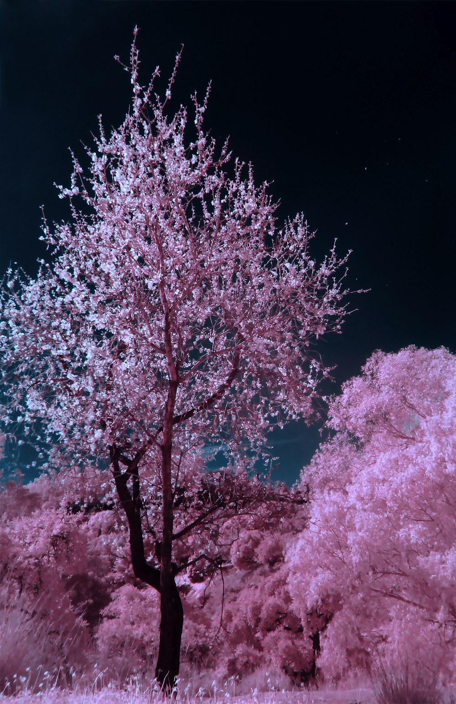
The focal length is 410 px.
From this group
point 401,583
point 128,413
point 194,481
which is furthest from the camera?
point 401,583

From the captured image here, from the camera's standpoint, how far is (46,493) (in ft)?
65.0

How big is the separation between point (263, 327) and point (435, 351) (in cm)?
1191

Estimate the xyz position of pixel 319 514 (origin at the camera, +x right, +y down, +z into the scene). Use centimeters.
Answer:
(341, 605, 1505)

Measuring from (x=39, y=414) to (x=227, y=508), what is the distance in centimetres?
487

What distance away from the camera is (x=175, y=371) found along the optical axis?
26.0ft

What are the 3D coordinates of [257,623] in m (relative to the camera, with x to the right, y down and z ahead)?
(1.61, 14.88, 22.20)

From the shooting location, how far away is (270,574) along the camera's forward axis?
23297 mm

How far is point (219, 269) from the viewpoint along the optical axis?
8656 millimetres

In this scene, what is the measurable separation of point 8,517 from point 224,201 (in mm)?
20722

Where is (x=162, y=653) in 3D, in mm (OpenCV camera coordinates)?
(-1212, 5552, 7457)

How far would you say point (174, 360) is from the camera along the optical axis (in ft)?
30.5

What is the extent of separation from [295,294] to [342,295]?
0.99m

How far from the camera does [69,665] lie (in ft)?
29.1

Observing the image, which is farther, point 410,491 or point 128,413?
point 410,491

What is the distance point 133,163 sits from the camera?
7520mm

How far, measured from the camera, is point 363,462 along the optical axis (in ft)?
55.9

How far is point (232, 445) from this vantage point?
8438mm

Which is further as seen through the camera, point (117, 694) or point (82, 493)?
point (82, 493)

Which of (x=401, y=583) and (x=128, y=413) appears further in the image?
(x=401, y=583)

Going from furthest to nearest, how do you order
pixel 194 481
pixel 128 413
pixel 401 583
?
pixel 401 583 → pixel 194 481 → pixel 128 413

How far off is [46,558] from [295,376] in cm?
1682

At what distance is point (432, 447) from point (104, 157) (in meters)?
10.3
